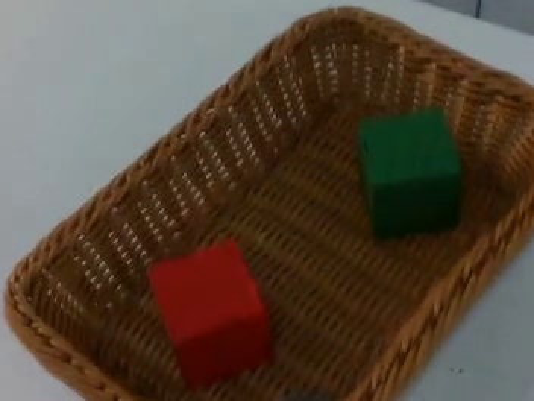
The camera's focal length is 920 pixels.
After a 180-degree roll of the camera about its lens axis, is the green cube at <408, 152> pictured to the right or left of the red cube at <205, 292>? left
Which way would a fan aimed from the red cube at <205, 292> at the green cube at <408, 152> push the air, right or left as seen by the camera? right
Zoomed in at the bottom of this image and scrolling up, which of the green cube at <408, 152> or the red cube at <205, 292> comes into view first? the red cube
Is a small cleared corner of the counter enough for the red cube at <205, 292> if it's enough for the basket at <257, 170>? yes
